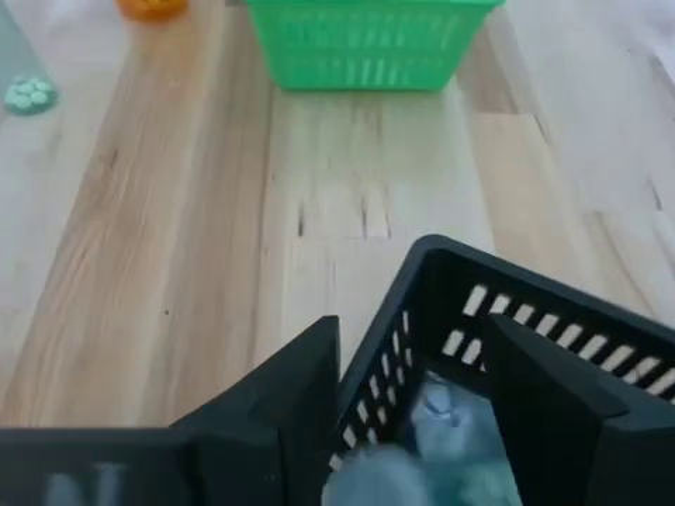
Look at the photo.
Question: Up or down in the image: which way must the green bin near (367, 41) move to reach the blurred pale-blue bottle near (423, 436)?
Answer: down

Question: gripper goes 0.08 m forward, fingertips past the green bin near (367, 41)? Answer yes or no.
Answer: No

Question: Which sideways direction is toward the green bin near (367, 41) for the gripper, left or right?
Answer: left

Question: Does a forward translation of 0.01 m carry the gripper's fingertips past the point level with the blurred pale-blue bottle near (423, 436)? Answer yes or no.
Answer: No

